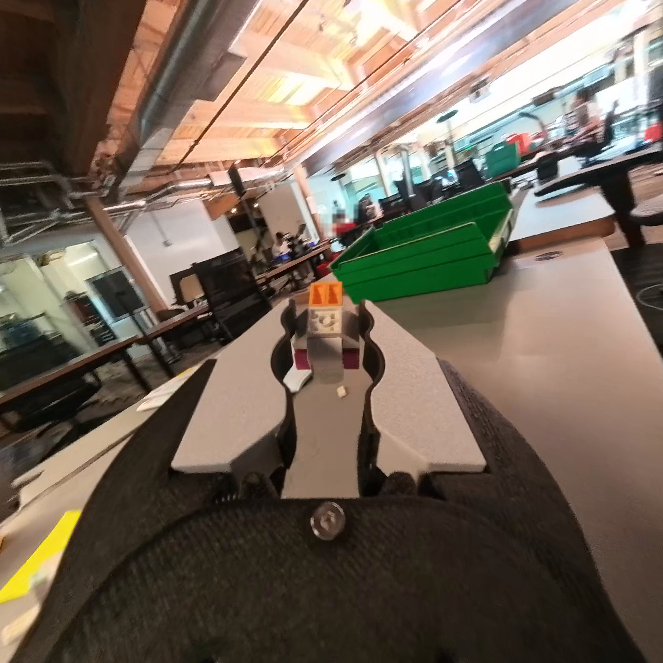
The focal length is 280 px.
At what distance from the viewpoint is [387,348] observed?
0.10 meters

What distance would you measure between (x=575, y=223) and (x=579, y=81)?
6.33 m

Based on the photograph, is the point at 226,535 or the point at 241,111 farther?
the point at 241,111

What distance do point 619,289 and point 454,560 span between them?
1.207 feet

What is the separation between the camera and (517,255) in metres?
0.49

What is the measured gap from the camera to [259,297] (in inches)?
94.90

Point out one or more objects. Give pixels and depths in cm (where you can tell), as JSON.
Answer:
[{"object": "yellow sheet", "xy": [39, 559]}, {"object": "small lego assembly", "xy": [324, 324], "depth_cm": 12.5}, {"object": "grey table", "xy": [502, 358], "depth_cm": 25.4}]

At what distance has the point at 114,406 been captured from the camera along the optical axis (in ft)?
9.74

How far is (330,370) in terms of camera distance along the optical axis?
0.440 ft

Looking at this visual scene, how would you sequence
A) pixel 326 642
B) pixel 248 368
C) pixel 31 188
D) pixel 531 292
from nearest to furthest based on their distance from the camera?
pixel 326 642 → pixel 248 368 → pixel 531 292 → pixel 31 188

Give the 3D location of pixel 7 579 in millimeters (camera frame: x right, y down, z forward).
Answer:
(-287, 220, 246)

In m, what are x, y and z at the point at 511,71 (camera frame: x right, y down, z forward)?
(3.153, -4.540, 4.860)

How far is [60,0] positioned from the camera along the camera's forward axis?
2198 millimetres

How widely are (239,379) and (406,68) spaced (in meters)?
6.71

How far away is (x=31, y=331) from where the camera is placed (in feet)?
14.68

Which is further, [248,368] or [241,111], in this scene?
[241,111]

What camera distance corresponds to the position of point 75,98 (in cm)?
292.2

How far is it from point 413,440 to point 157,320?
559.5 centimetres
